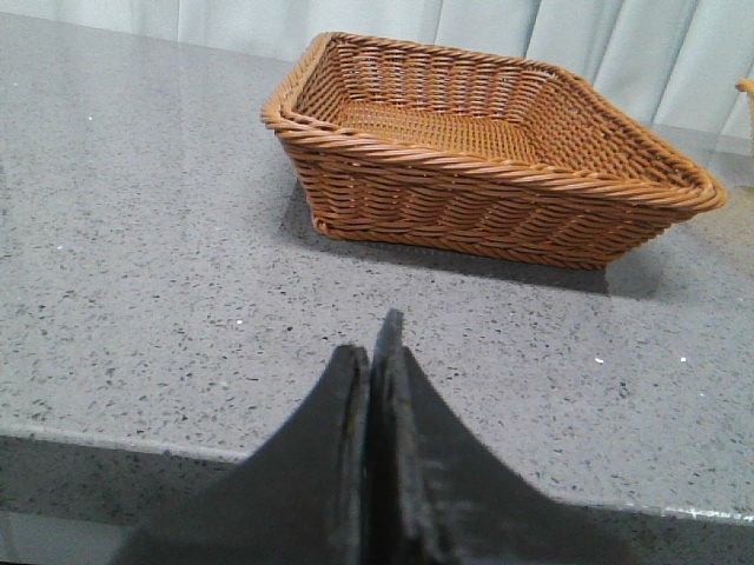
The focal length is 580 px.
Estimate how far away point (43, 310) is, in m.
0.23
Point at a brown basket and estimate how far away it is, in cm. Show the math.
Location: (471, 199)
Opposite edges: (266, 126), (720, 183)
Span in pixels = √((720 − 266)² + (183 − 126)²) = 458 px
True span ≈ 23.3 cm
Distance from the camera = focal length × true span / span in pixels = 580 × 23.3 / 458 = 29.5 cm
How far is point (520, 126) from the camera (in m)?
0.57
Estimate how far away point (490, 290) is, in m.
0.30
